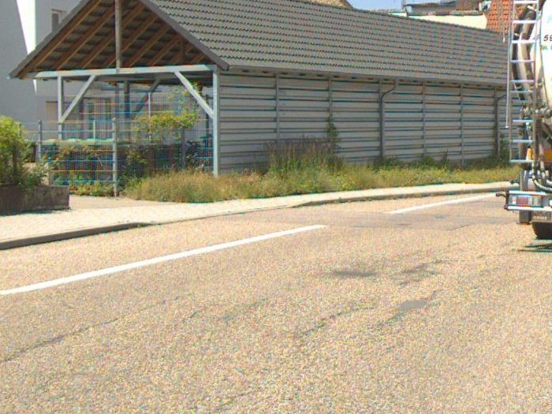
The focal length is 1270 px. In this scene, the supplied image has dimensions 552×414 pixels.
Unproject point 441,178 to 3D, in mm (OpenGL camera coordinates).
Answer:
(4490, 725, -34322)

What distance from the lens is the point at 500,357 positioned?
8.97 m

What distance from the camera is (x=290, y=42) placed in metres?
32.3

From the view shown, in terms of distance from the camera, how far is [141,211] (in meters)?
23.1

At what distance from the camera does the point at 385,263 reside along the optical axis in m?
15.5

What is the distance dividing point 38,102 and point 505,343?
33262 mm

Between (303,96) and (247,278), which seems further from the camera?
(303,96)

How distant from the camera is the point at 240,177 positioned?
91.9 ft

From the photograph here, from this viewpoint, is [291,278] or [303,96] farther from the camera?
[303,96]

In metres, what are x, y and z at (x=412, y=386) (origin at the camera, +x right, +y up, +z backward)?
(0.84, -1.06, -7.90)

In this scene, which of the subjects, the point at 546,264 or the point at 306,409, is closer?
the point at 306,409

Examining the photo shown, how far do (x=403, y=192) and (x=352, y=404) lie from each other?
2227 cm

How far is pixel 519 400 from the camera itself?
24.3 ft

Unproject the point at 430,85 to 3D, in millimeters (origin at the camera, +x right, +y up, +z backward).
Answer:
(4599, 3425, -37509)

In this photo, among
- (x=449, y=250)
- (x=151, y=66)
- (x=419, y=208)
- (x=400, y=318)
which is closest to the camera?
(x=400, y=318)

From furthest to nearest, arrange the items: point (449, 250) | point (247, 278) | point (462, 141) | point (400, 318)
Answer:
point (462, 141) → point (449, 250) → point (247, 278) → point (400, 318)

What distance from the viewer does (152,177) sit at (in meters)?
27.5

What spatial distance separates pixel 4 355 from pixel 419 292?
193 inches

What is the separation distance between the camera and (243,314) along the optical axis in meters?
11.2

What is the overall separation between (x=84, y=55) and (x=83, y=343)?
76.6ft

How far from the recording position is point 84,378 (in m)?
8.25

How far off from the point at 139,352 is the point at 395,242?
30.9 feet

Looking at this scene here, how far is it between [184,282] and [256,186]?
1440cm
